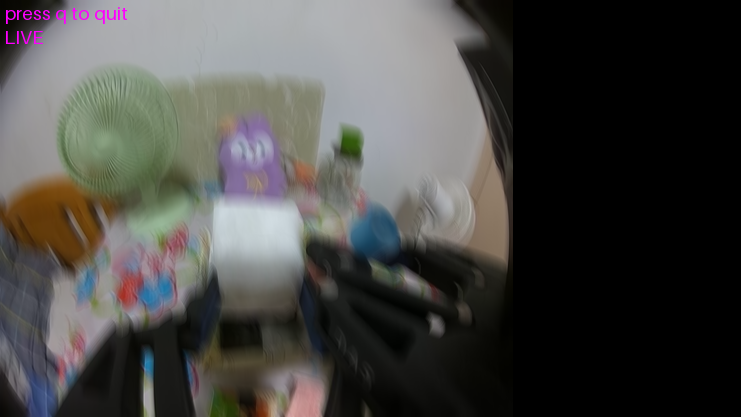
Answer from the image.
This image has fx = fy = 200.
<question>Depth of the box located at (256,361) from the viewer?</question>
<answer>roughly 12.7 cm</answer>
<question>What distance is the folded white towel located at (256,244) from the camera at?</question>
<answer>roughly 11.9 cm</answer>
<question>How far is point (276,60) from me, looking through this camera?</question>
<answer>roughly 33.8 cm</answer>
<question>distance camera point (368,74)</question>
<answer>roughly 36.1 cm</answer>
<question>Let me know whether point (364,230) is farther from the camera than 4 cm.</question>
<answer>yes</answer>
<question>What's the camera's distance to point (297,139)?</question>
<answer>roughly 48.0 cm</answer>
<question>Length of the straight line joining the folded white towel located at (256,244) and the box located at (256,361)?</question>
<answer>roughly 9.5 cm</answer>
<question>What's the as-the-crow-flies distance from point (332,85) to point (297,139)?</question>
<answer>roughly 18.3 cm</answer>
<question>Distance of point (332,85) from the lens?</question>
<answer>roughly 38.8 cm</answer>
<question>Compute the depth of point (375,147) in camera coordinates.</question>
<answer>roughly 51.3 cm</answer>
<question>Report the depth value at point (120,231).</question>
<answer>roughly 37.5 cm</answer>
